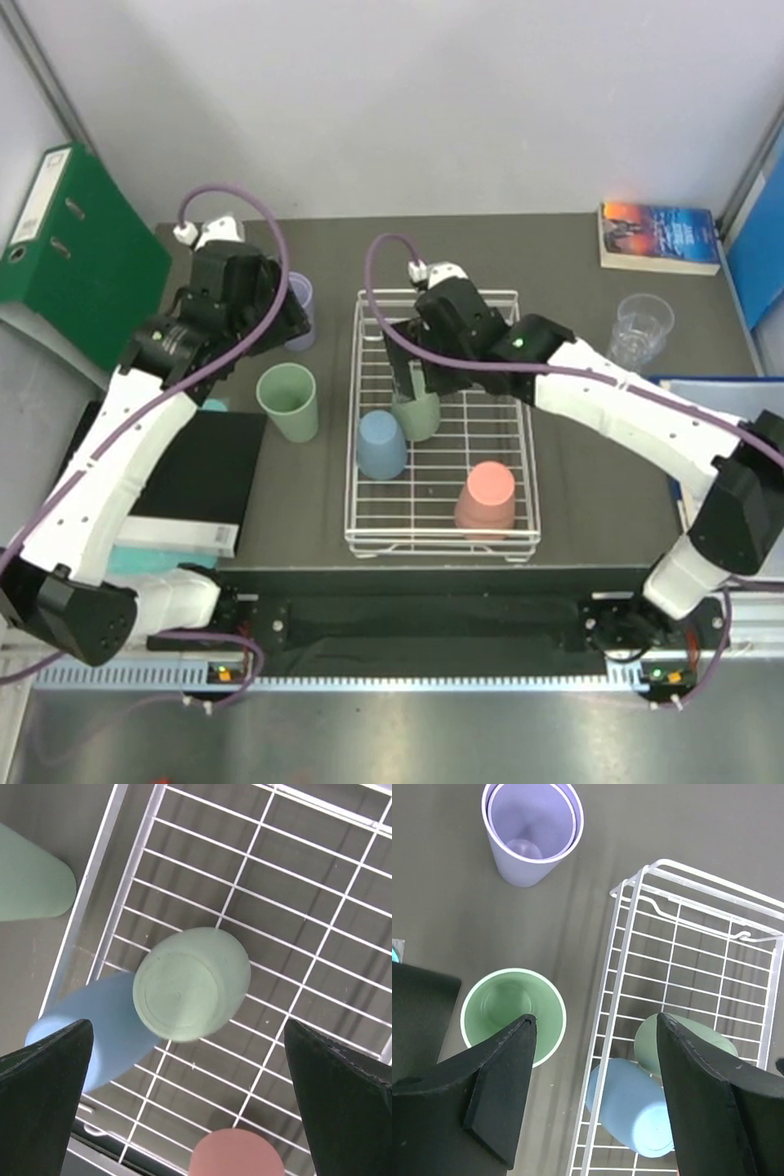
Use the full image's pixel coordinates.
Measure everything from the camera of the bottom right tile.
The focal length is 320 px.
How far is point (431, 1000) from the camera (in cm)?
35.8
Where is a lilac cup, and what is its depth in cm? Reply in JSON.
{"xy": [531, 829], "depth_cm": 36.0}
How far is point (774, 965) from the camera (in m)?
0.459
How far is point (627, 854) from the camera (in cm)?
43.6
